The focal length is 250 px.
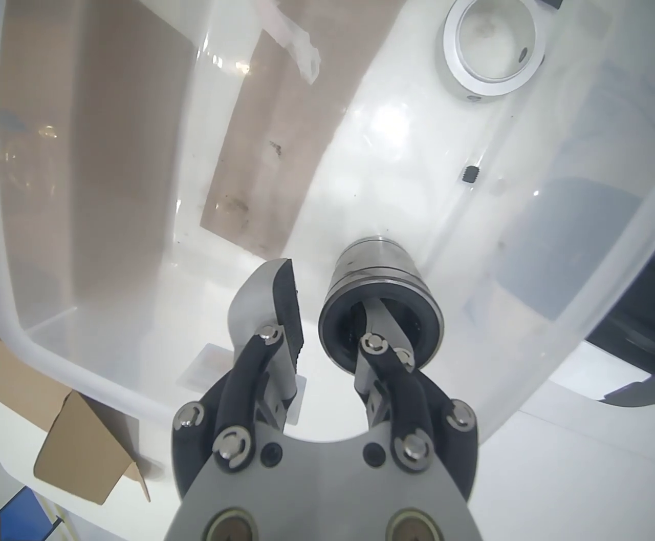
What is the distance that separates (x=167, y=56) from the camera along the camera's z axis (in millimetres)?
115

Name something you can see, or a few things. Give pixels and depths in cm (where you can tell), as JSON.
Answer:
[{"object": "brown cardboard sheet", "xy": [266, 152], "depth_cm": 14.1}, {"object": "aluminium ring", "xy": [491, 52]}, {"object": "clear plastic bin", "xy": [66, 358]}, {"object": "small black screw", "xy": [469, 177], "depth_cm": 13.2}]

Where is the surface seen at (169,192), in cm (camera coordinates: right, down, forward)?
(-10.0, -5.7, 15.6)

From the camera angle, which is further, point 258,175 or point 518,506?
point 518,506

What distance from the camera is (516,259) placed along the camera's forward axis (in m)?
0.144

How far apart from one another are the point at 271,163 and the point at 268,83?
40 millimetres

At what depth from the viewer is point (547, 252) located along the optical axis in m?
0.140

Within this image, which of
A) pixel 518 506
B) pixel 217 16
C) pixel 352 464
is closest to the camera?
pixel 352 464

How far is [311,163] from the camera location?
0.461ft

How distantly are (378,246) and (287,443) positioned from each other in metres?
0.108

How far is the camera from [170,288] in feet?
0.606

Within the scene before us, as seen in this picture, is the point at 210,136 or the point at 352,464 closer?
the point at 352,464

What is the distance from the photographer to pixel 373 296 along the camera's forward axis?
110mm

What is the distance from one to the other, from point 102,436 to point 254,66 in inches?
12.26

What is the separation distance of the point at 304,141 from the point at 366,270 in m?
0.083

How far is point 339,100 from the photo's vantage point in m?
0.127

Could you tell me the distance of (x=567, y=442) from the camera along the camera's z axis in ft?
0.884

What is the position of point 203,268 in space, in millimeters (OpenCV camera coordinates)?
(-86, -9, 175)
